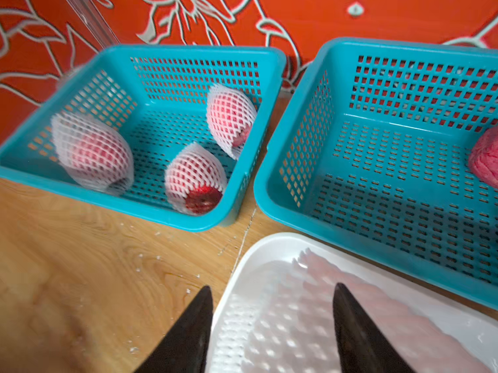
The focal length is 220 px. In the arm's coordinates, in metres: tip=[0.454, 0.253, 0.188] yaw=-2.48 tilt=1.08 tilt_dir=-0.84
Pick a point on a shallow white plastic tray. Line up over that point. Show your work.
Shallow white plastic tray: pixel (490, 342)
Where the gripper would land: (295, 320)
Offset right in the image: about 0.153 m
Offset up in the image: about -0.015 m
Image right, in the arm's axes = (cos(yaw), sin(yaw)) = (cos(-2.48), sin(-2.48)) = (-0.789, -0.614)
Image up, in the arm's axes = (-sin(yaw), cos(yaw)) = (0.614, -0.789)
Move = offset right * image right + offset up * image up = 0.153 * (-0.789, -0.614) + (-0.015) * (0.614, -0.789) = (-0.130, -0.082) m
Goal = tip + move = (0.454, 0.253) + (-0.130, -0.082) = (0.324, 0.171) m
Distance to move = sqrt((-0.130)^2 + (-0.082)^2) = 0.154 m
Lined up to begin with (within 0.02 m)? 0.154 >= 0.02, so no
